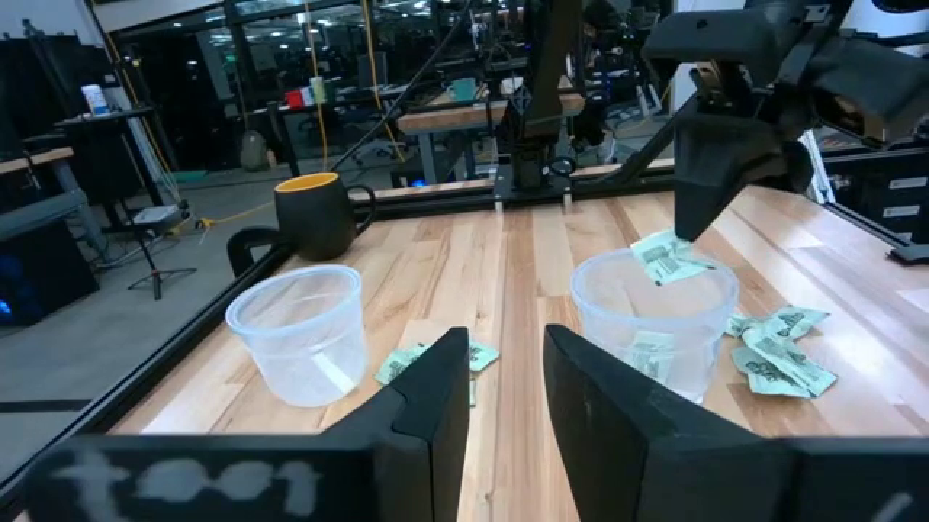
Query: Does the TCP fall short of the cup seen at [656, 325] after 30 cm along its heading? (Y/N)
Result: N
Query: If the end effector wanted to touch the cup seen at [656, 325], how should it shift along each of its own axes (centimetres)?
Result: right: 9.8 cm, down: 6.9 cm, forward: 14.6 cm
